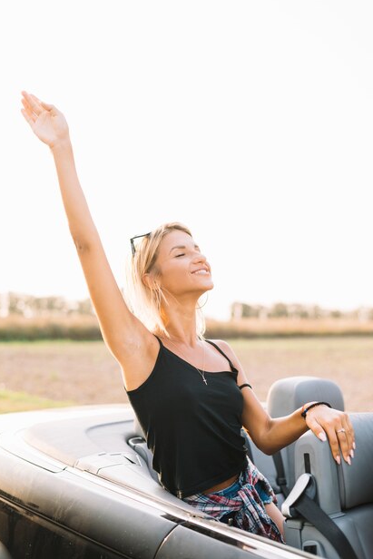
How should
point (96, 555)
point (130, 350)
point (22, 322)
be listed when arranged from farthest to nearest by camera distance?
point (22, 322), point (130, 350), point (96, 555)

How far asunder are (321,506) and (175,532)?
1.77ft

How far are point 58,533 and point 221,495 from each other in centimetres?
55

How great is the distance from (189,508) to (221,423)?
404 millimetres

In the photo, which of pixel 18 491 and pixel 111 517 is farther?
pixel 18 491

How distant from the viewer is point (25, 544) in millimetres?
2193

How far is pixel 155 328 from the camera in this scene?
2496mm

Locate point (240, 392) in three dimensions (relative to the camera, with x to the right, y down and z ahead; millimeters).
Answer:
(199, 419, 2414)

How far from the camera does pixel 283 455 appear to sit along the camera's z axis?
3.25m

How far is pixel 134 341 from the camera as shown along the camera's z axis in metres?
2.23

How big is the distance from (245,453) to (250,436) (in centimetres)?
19

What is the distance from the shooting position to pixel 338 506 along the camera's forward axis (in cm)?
203

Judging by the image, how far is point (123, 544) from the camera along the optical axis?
1800 millimetres

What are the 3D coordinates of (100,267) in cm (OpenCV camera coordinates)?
(-29, -4, 216)

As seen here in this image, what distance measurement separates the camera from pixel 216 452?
2236 millimetres

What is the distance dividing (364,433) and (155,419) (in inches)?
27.6

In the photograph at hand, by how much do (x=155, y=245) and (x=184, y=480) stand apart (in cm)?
88

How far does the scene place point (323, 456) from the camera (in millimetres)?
2049

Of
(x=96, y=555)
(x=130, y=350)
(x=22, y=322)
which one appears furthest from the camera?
(x=22, y=322)

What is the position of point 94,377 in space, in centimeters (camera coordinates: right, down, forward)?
(-225, 242, 1598)

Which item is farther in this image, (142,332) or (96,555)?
(142,332)

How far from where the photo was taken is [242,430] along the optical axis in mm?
2746

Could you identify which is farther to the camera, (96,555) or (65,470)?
(65,470)
